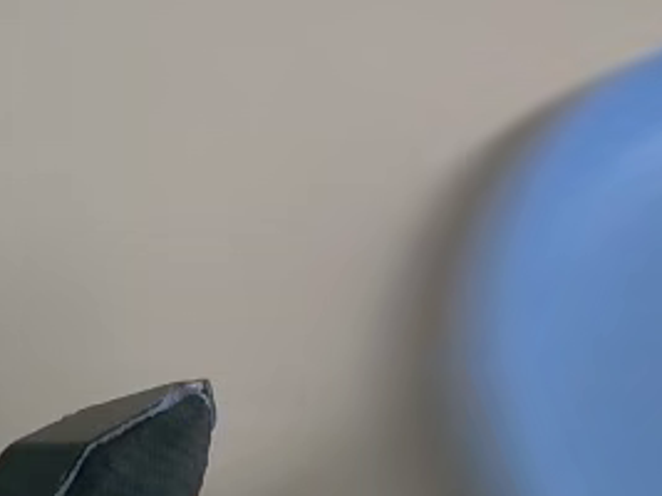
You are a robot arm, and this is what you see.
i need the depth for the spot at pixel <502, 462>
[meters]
About 0.179 m.
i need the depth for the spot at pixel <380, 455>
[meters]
About 0.193 m.
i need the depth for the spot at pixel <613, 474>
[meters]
About 0.184 m.
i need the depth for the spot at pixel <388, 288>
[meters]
About 0.221 m.
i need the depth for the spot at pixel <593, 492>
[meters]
About 0.181 m.
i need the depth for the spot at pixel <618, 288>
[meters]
About 0.215 m.
